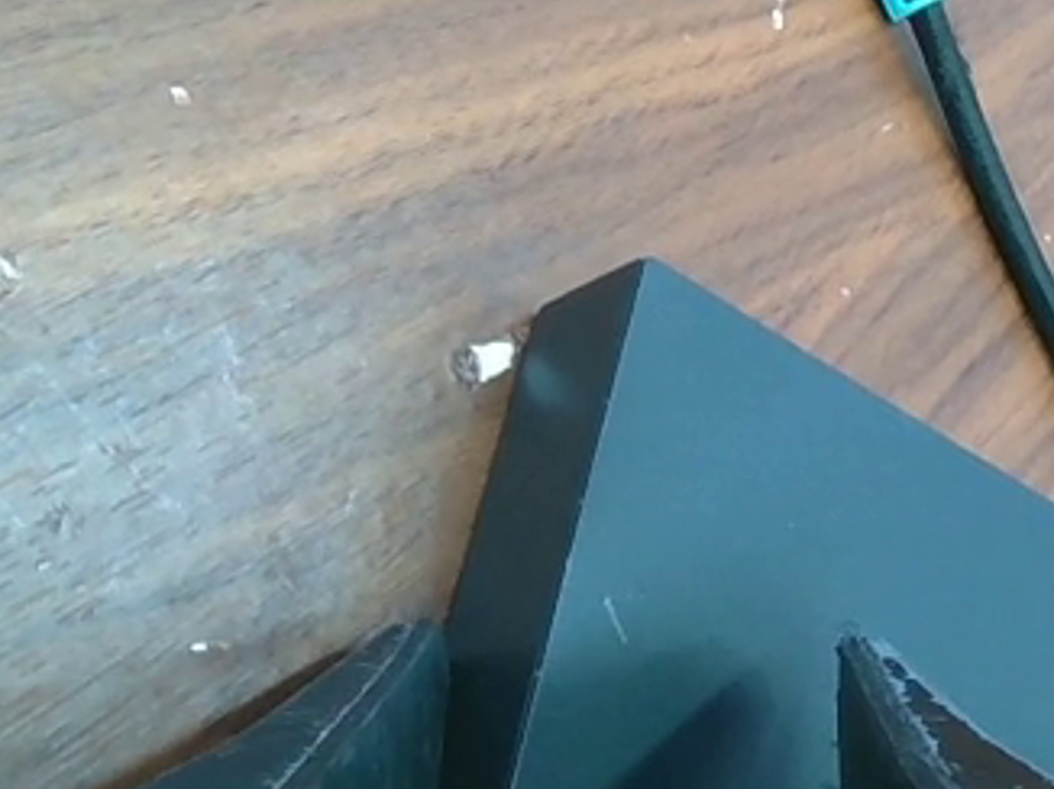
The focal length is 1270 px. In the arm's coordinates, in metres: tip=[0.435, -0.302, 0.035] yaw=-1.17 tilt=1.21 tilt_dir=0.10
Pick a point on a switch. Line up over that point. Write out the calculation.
Switch: pixel (774, 606)
Going straight down, the gripper lands at: (643, 661)
Gap right in the image: about 0.014 m
Gap up in the image: about 0.008 m
Image right, in the arm's axes = (cos(yaw), sin(yaw)) = (cos(-1.17), sin(-1.17)) = (0.390, -0.921)
Image up, in the arm's axes = (-sin(yaw), cos(yaw)) = (0.921, 0.390)
Move = gap right * image right + gap up * image up = 0.014 * (0.390, -0.921) + 0.008 * (0.921, 0.390) = (0.013, -0.010) m
New position = tip + move = (0.435, -0.302) + (0.013, -0.010) = (0.448, -0.312) m
Distance to move = sqrt(0.013^2 + (-0.010)^2) = 0.016 m
Lined up before the move (within 0.02 m)? 0.016 < 0.02, so yes
